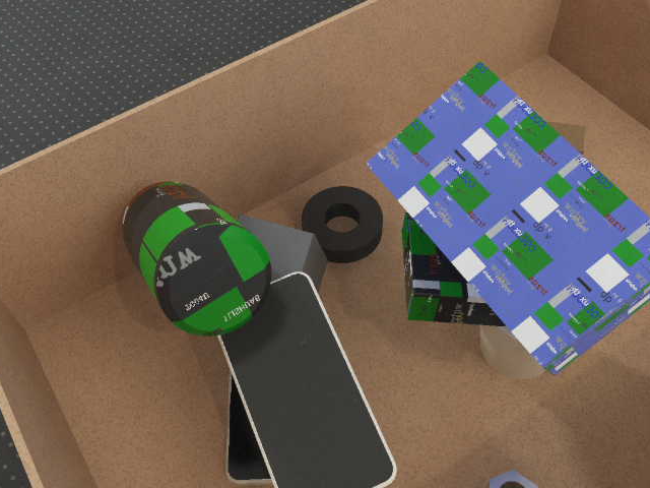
Is the box at pixel <526, 219> further away from the camera than the spot at <329, 214>? Write 1 for yes and 0 for no. 0
What's the range from the camera to the jar at pixel <196, 258>, in m? Digits only. 0.411
Is it more than 0.98 m from the camera to the spot at <545, 236>? Write 1 for yes and 0 for no. 0
How far into the scene is the spot at <275, 342>, counting from the camera, in m? Digits only. 0.463
0.25 m — is the spot at <257, 393> closer than that to the camera? Write 1 for yes and 0 for no. 0
Which is further off, the phone at pixel <305, 394> or the spot at <359, 112>? spot at <359, 112>
Which is nearer in depth, the spot at <21, 469> or the spot at <275, 456>? spot at <275, 456>
